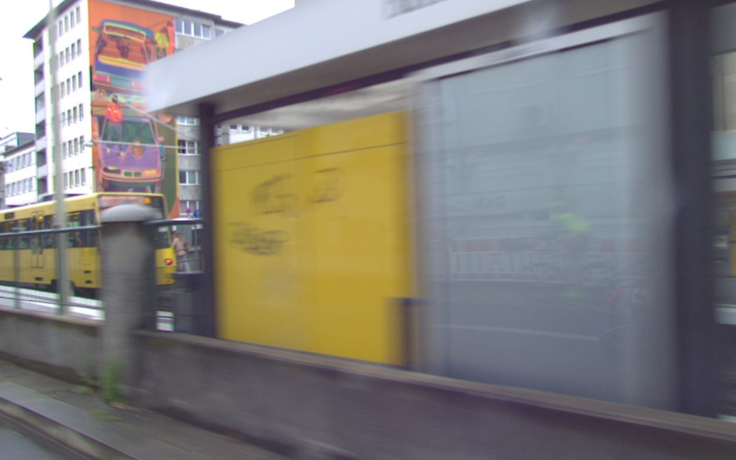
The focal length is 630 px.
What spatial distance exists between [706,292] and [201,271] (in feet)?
12.7

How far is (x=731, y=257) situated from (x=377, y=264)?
2.03m

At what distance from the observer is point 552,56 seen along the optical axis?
10.1 ft

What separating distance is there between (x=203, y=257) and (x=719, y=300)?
379cm

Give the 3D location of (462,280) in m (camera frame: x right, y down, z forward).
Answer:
(0.52, 0.27, 3.47)

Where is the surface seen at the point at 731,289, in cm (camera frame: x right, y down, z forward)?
(152, 24, 261)

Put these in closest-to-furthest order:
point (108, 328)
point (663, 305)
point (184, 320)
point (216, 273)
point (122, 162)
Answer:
point (663, 305)
point (216, 273)
point (108, 328)
point (184, 320)
point (122, 162)

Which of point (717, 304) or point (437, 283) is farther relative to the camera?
point (437, 283)

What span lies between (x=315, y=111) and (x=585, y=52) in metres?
3.18

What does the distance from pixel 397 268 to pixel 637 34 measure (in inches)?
73.7

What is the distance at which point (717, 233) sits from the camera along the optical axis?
2.62 m

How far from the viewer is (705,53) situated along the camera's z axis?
2622 millimetres

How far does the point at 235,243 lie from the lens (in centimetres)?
507

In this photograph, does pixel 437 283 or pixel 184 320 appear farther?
pixel 184 320

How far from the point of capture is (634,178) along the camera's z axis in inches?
112

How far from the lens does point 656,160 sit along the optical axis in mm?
2730

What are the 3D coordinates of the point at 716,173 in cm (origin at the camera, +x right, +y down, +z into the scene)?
(147, -23, 262)

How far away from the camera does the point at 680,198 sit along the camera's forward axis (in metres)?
2.69

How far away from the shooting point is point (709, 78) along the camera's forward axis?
260 cm

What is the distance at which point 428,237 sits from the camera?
11.7 feet

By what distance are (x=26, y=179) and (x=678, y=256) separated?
261 ft

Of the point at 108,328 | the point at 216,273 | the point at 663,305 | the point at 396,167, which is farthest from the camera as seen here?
the point at 108,328

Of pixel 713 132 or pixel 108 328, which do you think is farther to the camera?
pixel 108 328
